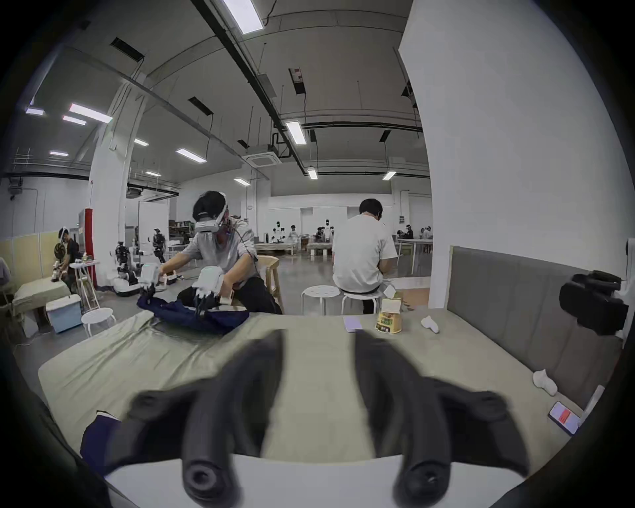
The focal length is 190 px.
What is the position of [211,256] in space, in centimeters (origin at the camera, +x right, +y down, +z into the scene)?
(-74.2, 1.6, 117.8)

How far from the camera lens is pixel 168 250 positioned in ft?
11.200

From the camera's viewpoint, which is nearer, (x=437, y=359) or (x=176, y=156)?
(x=437, y=359)

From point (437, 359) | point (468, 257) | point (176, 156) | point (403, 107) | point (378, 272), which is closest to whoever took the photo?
point (437, 359)

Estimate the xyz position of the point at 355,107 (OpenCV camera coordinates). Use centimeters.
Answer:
(129.6, -506.8, 512.3)

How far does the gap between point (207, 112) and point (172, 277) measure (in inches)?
220.05

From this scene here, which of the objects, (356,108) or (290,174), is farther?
(290,174)

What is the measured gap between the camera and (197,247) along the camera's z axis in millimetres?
1176

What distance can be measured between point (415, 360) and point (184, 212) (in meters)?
12.005

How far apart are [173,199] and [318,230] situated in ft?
28.772

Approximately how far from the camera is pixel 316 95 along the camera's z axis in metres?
4.544

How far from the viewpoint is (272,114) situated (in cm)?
334.5

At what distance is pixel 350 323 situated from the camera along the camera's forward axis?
89.4 centimetres

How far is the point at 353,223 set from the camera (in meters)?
1.402

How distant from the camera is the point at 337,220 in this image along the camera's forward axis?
8.793m

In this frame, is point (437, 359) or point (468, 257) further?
point (468, 257)

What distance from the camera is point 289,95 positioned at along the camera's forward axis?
4476 mm

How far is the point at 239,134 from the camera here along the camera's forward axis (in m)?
6.411

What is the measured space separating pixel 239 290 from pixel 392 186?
919.5cm

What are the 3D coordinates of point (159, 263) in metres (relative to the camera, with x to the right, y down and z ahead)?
(-3.382, 0.182, 3.077)

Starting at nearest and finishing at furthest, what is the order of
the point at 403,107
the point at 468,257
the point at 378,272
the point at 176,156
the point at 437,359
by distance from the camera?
the point at 437,359
the point at 468,257
the point at 378,272
the point at 403,107
the point at 176,156

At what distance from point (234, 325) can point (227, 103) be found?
6.803 meters

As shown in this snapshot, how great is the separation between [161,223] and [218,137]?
15.694 feet
